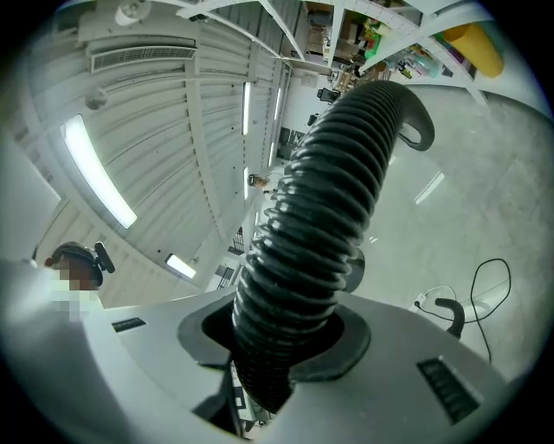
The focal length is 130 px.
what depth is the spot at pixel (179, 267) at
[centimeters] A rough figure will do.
Roughly 215cm.
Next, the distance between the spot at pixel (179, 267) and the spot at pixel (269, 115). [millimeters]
~6146mm
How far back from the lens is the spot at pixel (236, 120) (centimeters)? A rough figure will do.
Its depth is about 297cm.
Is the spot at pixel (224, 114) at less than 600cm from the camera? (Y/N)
Y
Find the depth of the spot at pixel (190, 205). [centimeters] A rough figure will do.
It's about 256cm away.
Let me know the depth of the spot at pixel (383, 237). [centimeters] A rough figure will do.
106cm from the camera.
